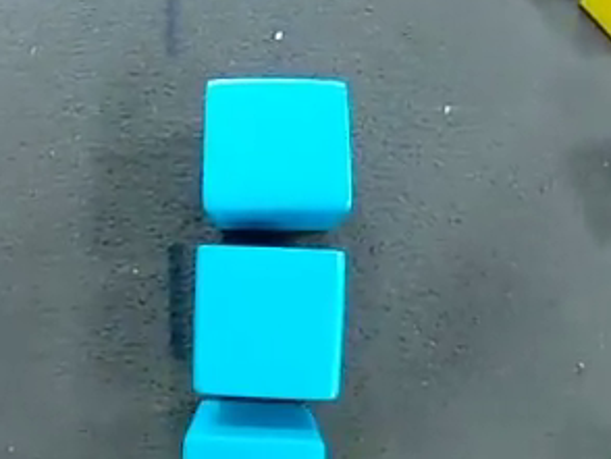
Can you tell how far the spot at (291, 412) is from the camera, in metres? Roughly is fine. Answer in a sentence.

The depth of the spot at (291, 412) is 0.09 m.

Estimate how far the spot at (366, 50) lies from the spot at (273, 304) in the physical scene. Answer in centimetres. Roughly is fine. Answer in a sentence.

Taking depth into account, the spot at (273, 304) and the spot at (366, 50) are 9 cm apart.

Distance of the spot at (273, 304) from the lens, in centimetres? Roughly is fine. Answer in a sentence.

From the viewpoint of this photo, the spot at (273, 304) is 8 cm away.

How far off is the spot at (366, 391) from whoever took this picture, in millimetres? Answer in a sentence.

The spot at (366, 391) has a depth from the camera of 112 mm.

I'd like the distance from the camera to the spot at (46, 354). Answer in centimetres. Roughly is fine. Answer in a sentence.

The range from the camera to the spot at (46, 354) is 11 cm.

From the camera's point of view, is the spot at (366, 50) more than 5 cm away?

Yes.

